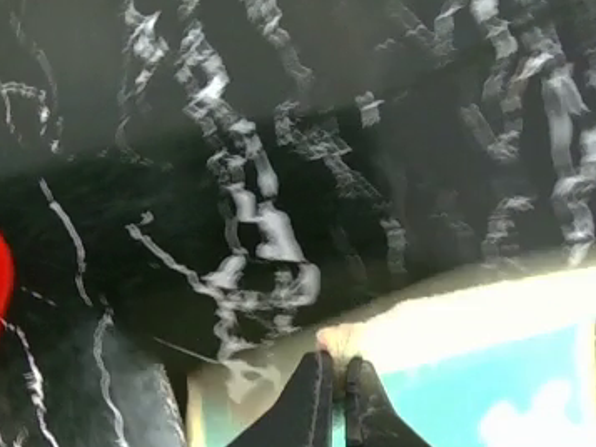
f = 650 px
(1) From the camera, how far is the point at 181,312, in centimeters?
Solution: ~29.3 cm.
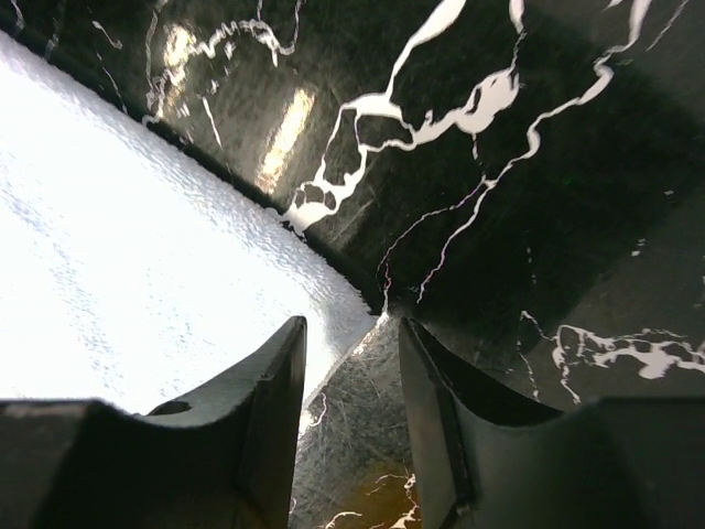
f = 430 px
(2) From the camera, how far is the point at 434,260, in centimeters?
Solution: ~15.0 cm.
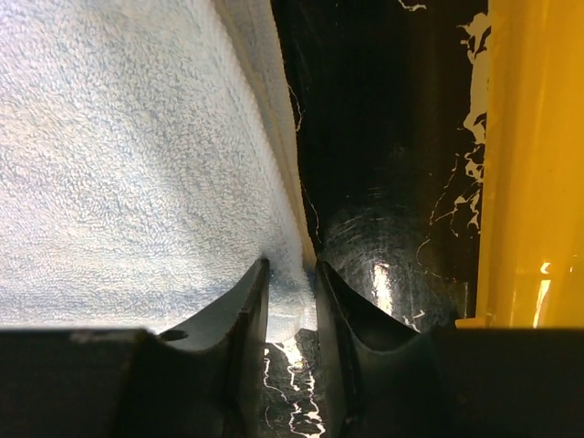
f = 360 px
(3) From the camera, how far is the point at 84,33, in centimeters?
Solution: ~10.0 cm.
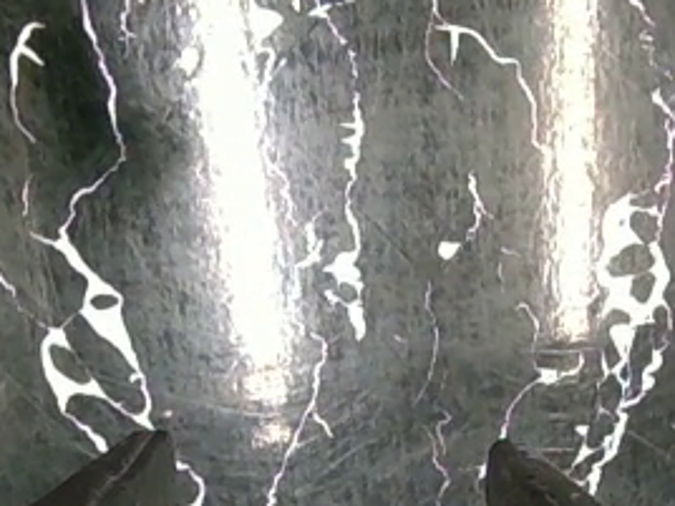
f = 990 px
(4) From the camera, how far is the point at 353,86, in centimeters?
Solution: ~26.1 cm.
